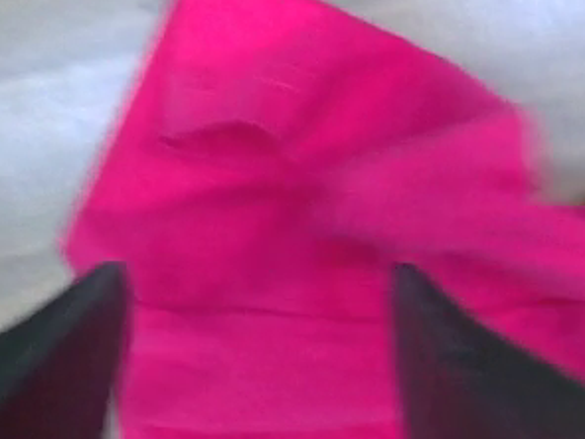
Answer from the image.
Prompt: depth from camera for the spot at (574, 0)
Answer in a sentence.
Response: I'd estimate 9.5 inches.

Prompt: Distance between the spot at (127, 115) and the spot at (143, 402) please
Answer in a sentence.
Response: My estimate is 3.7 inches.

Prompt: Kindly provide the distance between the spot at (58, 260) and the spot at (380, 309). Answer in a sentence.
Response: It comes to 4.2 inches.

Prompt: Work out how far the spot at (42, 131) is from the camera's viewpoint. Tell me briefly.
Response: About 9.8 inches.

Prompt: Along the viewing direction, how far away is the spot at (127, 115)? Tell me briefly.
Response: Somewhere near 9.8 inches.

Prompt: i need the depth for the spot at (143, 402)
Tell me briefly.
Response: Close to 10.1 inches.

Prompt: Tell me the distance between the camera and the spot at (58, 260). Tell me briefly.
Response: 10.1 inches from the camera.

